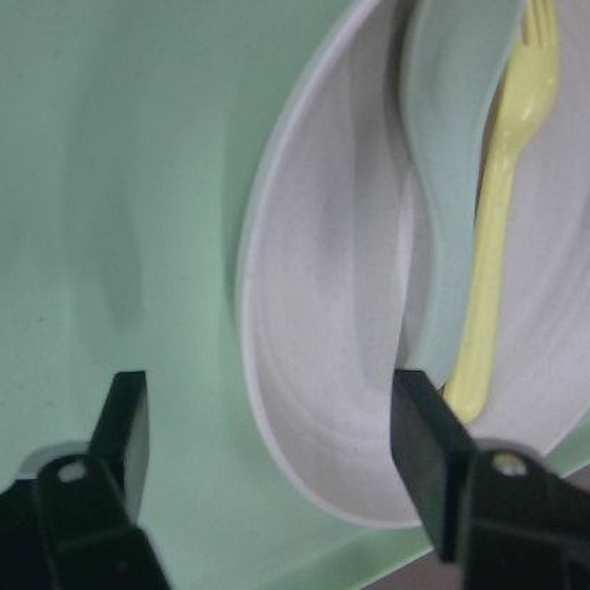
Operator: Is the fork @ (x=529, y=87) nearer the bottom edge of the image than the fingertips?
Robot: No.
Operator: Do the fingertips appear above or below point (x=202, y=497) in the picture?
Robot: The fingertips appear above point (x=202, y=497) in the picture.
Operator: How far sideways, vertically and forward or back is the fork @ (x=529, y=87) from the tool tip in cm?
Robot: That's 7.7 cm to the right, 7.6 cm up and 5.5 cm forward.
